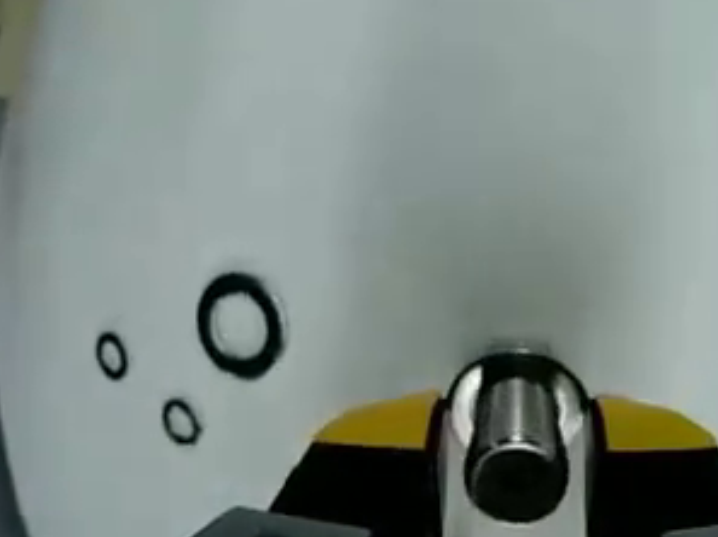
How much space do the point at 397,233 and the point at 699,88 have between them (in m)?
0.106

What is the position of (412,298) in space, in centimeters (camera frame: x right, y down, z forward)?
(1.6, 0.9, 15.5)

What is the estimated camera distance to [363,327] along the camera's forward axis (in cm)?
16.0

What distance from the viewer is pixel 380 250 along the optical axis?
158 millimetres

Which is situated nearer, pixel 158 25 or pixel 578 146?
pixel 578 146

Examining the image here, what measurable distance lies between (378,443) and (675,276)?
10.2cm

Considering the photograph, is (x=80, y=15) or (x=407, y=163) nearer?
(x=407, y=163)

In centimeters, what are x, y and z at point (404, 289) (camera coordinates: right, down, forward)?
(1.4, 0.6, 15.6)

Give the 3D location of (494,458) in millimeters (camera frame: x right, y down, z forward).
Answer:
(22, 35, 86)

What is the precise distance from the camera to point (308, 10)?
0.538 ft

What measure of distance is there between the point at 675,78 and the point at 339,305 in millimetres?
128

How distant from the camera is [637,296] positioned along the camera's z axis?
0.441 feet

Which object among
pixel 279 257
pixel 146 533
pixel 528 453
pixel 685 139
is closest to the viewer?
pixel 528 453

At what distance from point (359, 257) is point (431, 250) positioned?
0.023 m

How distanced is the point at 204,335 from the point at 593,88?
0.155m

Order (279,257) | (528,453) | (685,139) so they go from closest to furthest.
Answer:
(528,453) → (685,139) → (279,257)

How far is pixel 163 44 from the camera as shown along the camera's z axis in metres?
0.184

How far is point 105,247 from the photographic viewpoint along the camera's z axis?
0.636ft

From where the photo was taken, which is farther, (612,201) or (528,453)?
(612,201)

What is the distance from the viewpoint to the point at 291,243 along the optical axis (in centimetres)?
16.7

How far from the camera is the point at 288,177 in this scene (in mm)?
167

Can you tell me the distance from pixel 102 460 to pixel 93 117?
14.7 cm

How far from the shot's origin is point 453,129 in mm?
150
